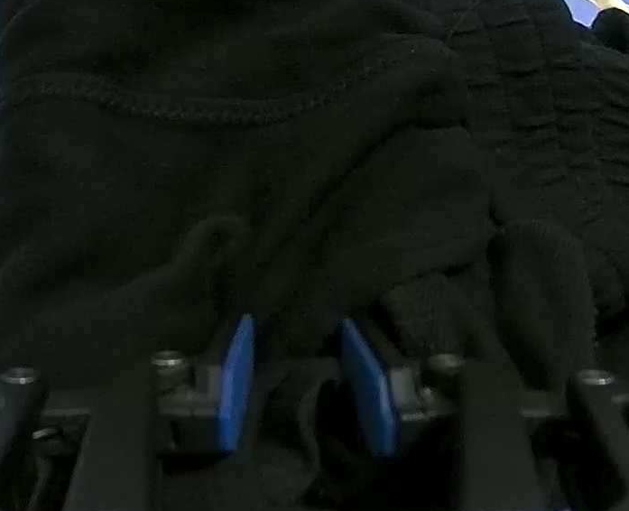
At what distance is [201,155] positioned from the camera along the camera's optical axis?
0.15 metres

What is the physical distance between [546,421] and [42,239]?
0.335 feet

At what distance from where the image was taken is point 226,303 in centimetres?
13.5

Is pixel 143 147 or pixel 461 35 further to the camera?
pixel 461 35

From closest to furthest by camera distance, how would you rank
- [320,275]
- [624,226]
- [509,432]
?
[509,432] < [320,275] < [624,226]

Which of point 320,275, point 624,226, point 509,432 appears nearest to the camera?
point 509,432

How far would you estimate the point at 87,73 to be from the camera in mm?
149

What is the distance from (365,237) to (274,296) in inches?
0.91

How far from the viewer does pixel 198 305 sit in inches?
5.17

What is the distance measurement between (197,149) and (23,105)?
4.4 centimetres

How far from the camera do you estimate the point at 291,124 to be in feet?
0.49

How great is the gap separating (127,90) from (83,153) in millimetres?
20

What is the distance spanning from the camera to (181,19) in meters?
0.16

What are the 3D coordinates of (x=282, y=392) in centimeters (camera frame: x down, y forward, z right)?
(2.7, 12.9, -0.6)

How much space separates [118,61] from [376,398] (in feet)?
0.33

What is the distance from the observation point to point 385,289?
13.7 cm

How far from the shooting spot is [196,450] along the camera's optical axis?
0.343 ft

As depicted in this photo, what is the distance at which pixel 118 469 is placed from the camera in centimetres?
7.3

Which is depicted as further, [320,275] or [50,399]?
[320,275]

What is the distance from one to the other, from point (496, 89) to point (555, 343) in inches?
3.13

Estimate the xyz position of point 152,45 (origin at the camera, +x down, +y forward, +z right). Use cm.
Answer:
(-5.2, 15.8, -4.1)

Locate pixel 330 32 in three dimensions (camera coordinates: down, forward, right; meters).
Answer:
(-0.056, 0.164, 0.004)

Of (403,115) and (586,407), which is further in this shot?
(403,115)
